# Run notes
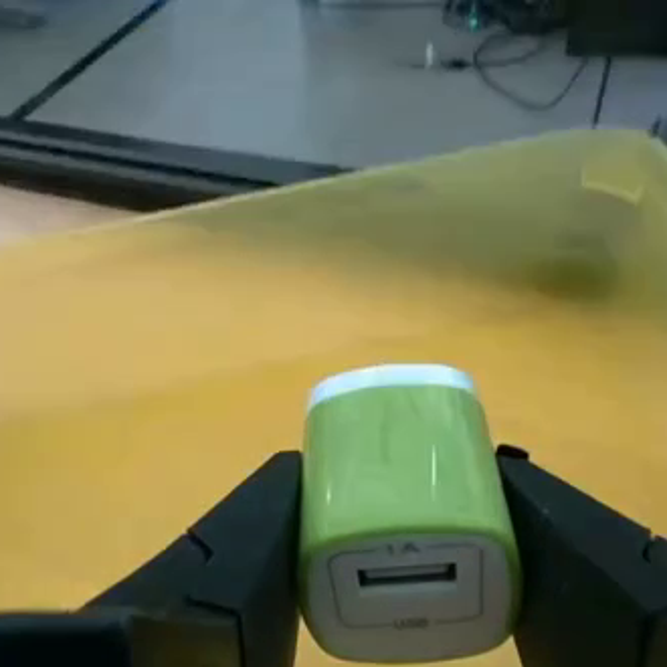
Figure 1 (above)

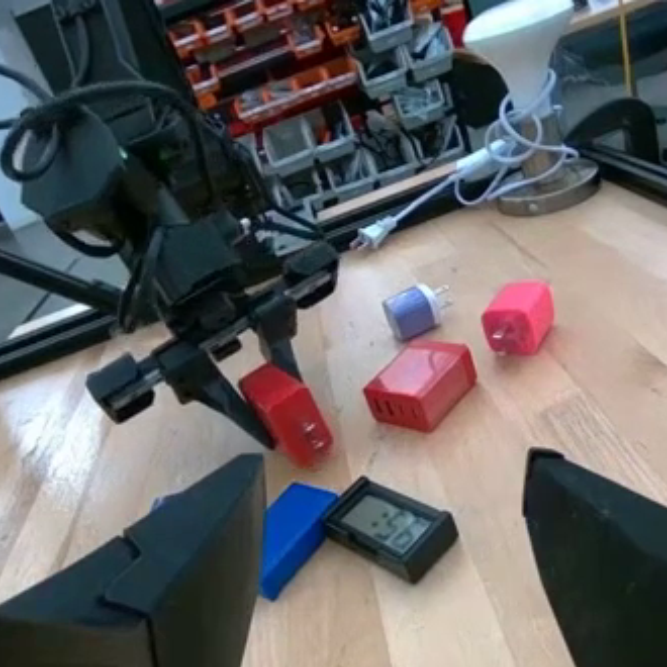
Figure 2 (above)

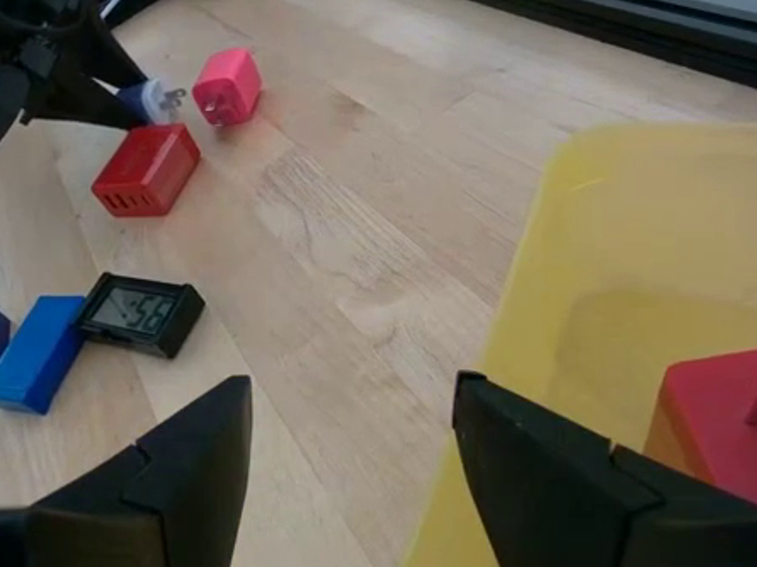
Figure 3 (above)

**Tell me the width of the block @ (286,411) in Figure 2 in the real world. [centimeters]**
3.1

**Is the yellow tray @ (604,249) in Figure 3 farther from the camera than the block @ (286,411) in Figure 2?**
No

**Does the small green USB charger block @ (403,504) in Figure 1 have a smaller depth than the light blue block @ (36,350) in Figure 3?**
Yes

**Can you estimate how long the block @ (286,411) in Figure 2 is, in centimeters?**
6.9

